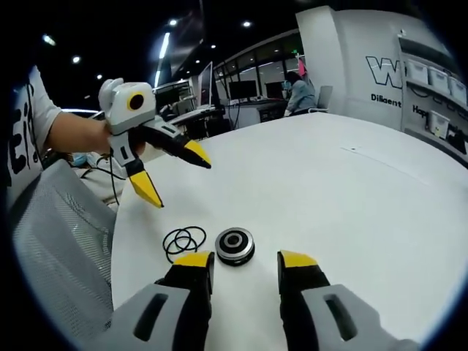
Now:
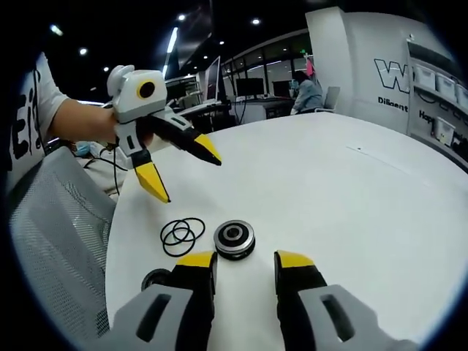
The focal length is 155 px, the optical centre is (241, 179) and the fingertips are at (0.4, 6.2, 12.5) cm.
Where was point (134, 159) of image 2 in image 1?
[129, 168]
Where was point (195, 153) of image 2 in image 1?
[187, 158]
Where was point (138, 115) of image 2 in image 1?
[130, 126]
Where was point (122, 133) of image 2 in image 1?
[115, 144]
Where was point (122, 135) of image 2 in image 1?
[116, 146]
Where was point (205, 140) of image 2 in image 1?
[196, 145]
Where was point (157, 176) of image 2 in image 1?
[150, 183]
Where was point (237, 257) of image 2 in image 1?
[238, 262]
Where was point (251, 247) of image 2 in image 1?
[251, 253]
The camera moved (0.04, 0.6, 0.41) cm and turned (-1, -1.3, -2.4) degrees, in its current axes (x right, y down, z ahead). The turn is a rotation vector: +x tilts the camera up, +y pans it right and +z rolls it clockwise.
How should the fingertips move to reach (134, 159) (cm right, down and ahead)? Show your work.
Match in image 1: (129, 168)
Lens distortion: too large to triangulate
Estimated depth ≈ 14.1 cm
Right of the camera ≈ -11.8 cm
Down from the camera ≈ -2.3 cm
Offset = (right, down, depth) - fingertips = (-11.8, -2.3, 14.1) - (0.4, 6.2, 12.5) = (-12.2, -8.5, 1.6) cm
Would the fingertips close on that exact spot? no
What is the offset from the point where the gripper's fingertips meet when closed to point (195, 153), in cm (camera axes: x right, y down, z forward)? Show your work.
Match in image 1: (187, 158)
Lens distortion: small
Corrected for the turn = (187, 158) rotated by (1, 1.3, 2.4) degrees = (192, 153)
Disparity in x = 192 - 195 = -3 px, too small to triangulate
Estimated depth ≈ 20.2 cm
Right of the camera ≈ -6.2 cm
Down from the camera ≈ -3.6 cm
Offset = (right, down, depth) - fingertips = (-6.2, -3.6, 20.2) - (0.4, 6.2, 12.5) = (-6.6, -9.8, 7.7) cm
Would the fingertips close on that exact spot? no
